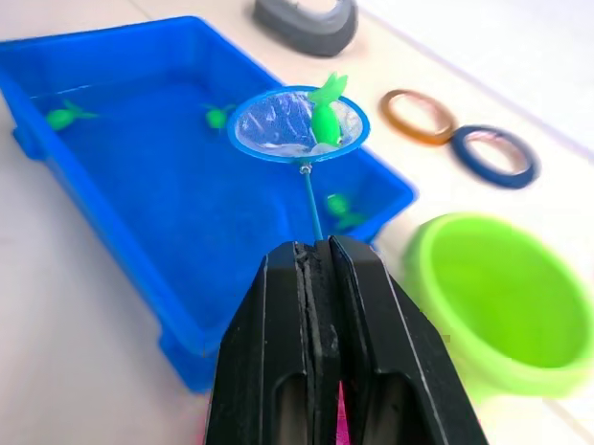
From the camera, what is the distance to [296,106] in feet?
0.683

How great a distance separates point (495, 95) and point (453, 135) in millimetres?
189

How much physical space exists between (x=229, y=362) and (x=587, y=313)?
0.842 feet

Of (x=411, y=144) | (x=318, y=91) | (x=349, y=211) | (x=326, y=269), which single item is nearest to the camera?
(x=326, y=269)

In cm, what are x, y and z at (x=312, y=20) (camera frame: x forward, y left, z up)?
(53.0, -2.2, 28.8)

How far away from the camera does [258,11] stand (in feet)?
1.814

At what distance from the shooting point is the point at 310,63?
1.697 ft

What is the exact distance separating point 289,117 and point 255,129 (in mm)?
20

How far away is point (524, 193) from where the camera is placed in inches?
17.63

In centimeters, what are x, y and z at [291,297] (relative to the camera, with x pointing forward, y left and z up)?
(6.6, 0.1, -1.3)

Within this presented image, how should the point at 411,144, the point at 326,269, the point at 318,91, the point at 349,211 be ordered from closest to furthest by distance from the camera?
the point at 326,269, the point at 318,91, the point at 349,211, the point at 411,144

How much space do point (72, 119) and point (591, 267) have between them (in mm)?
529

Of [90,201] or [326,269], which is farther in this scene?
[90,201]

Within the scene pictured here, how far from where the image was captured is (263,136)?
201mm

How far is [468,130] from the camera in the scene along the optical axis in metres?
0.489

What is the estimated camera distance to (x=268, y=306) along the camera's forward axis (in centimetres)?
6.4

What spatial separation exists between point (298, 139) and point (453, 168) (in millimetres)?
308

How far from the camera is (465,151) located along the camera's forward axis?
456mm

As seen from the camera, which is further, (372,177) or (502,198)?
(502,198)

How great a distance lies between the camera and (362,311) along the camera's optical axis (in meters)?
0.063

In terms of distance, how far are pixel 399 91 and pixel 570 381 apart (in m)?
0.417

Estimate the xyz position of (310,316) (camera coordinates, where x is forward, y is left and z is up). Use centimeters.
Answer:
(6.4, -0.2, -1.6)

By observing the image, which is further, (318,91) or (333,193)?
(333,193)
